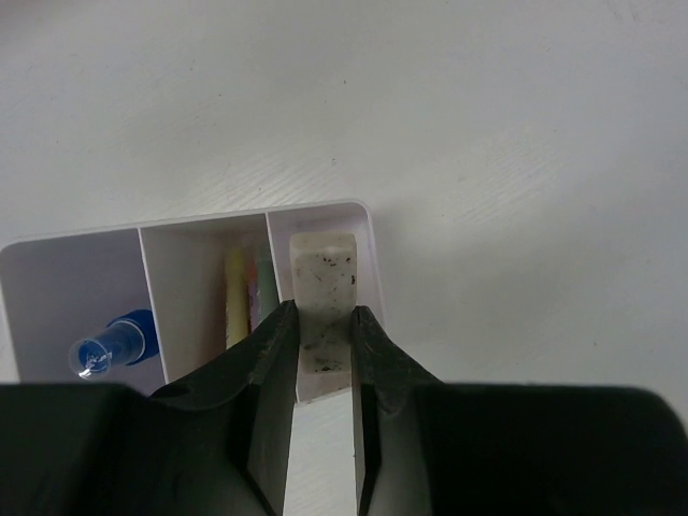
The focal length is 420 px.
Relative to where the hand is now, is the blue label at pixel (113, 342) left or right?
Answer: Left
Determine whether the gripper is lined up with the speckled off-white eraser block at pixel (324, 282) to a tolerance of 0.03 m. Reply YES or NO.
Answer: YES
